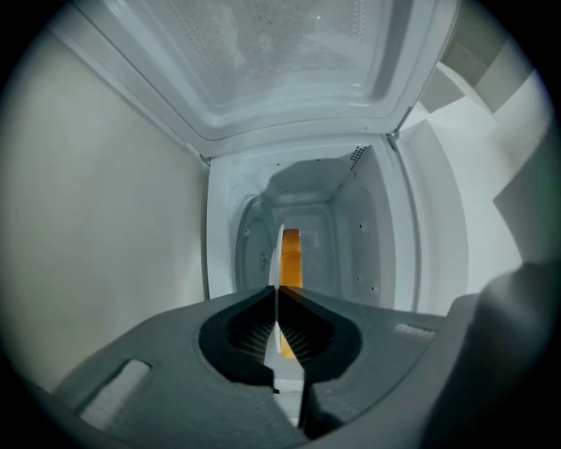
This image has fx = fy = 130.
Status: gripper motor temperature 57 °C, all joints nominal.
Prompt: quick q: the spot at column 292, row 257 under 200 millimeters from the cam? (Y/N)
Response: Y.

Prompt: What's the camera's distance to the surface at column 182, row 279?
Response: 114 millimeters.

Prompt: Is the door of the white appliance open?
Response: Yes, it's open.

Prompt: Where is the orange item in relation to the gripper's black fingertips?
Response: The orange item is between and just beyond the black fingertips.

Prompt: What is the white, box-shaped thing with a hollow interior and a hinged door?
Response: It looks like a microwave oven.

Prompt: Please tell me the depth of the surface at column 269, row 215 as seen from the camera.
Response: 353 millimeters.

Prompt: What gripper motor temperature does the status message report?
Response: 57 °C

